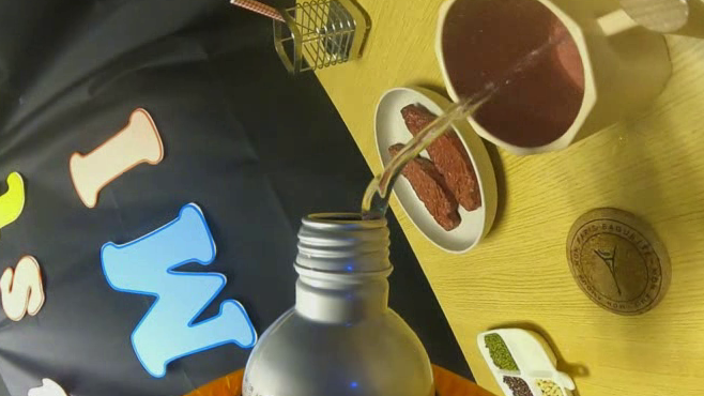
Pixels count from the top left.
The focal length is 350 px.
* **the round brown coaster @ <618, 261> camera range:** 17.2 centimetres
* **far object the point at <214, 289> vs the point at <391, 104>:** the point at <214, 289>
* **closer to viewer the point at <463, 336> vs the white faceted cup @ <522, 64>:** the white faceted cup @ <522, 64>
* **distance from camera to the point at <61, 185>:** 64.4 centimetres
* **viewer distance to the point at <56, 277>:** 58.3 centimetres
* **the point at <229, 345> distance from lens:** 55.4 centimetres
